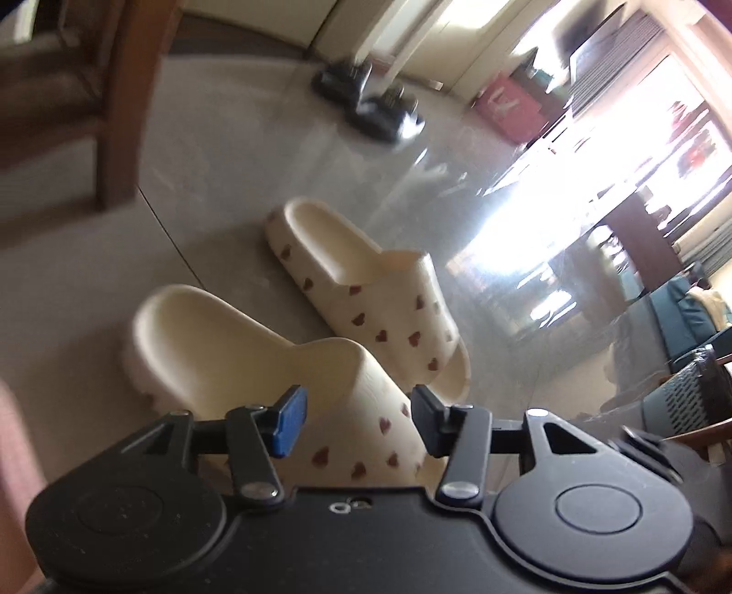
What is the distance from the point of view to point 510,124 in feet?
5.080

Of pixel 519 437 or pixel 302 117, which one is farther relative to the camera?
pixel 302 117

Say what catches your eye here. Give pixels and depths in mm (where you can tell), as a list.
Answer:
- floor [412,192]: 538 mm
- window [664,151]

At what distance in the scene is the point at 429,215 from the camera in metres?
0.525

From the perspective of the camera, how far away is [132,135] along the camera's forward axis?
208 mm

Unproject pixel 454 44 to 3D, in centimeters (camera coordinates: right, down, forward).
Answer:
(41.2, -121.6, 115.7)

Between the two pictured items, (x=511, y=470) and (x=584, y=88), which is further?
(x=584, y=88)

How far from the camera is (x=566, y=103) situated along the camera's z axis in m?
1.572

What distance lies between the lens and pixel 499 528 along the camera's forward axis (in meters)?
0.049

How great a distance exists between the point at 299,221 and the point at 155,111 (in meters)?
0.278

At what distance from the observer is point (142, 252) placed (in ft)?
0.768

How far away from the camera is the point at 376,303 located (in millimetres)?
268

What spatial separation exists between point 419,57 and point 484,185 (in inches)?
31.37

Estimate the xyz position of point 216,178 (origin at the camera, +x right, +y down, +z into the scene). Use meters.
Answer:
(-0.159, -0.141, 0.321)

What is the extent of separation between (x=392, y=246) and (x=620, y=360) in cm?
81.8

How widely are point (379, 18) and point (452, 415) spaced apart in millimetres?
1007

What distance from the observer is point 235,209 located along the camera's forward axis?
1.032 feet

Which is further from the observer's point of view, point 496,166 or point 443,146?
point 496,166
